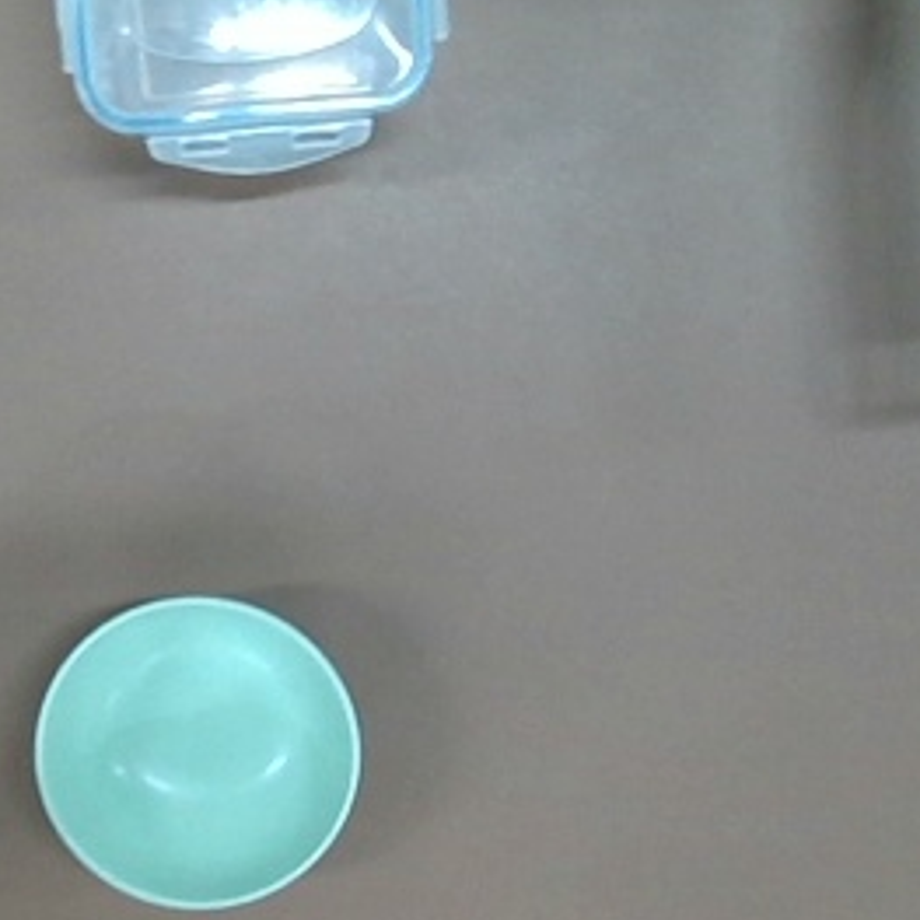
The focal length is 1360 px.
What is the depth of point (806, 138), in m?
0.56
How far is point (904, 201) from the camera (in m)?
0.56
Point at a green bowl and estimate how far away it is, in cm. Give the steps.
Pixel: (197, 753)
Edges: (84, 639), (312, 866)
Apparent size = sqrt((312 - 84)^2 + (866 - 639)^2) = 322 px
Physical size: about 13.6 cm
Depth = focal length * physical size / apparent size = 1360 * 13.6 / 322 = 57.4 cm
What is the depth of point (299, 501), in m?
0.59
